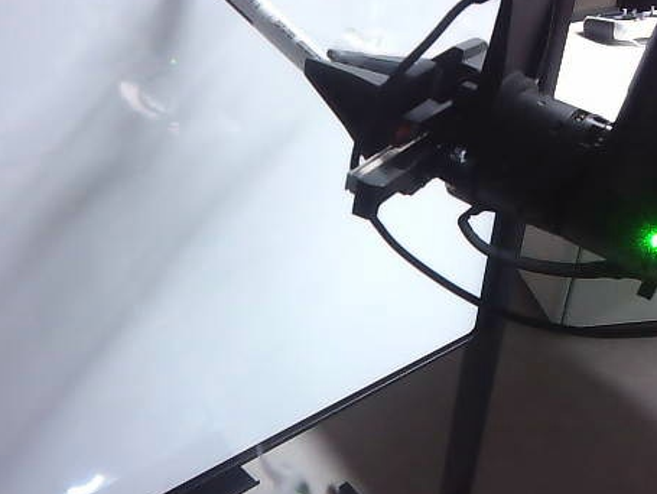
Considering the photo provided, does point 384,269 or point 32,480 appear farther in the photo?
point 384,269

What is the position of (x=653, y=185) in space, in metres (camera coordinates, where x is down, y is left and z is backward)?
(-0.024, -0.126, -0.247)

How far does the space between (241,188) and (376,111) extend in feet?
0.591

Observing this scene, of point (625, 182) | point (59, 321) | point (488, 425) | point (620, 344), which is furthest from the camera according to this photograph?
point (620, 344)

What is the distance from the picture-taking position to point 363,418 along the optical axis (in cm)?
151.9

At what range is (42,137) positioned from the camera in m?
0.373

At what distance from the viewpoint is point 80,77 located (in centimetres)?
37.0

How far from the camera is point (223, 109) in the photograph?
0.429 metres

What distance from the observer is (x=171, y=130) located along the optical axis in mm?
415

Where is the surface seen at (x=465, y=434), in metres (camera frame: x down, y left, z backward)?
(0.251, -0.184, -0.869)

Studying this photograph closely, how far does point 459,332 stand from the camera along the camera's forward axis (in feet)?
2.417

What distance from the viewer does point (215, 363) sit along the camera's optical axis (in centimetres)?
52.7

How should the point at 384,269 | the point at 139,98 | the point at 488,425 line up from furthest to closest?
the point at 488,425 > the point at 384,269 > the point at 139,98

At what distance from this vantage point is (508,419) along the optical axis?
1501 mm

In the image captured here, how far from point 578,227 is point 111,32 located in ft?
0.874

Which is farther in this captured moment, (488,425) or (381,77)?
(488,425)

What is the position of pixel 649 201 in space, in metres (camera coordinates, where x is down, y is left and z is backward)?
(-0.018, -0.126, -0.251)

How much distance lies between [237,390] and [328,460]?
93.3 cm

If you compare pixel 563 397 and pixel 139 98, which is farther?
pixel 563 397

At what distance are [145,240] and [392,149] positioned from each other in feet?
0.702

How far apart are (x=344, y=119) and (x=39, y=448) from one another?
317mm

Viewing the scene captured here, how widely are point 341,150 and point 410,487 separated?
3.436ft

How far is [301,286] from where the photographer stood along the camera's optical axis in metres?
0.547
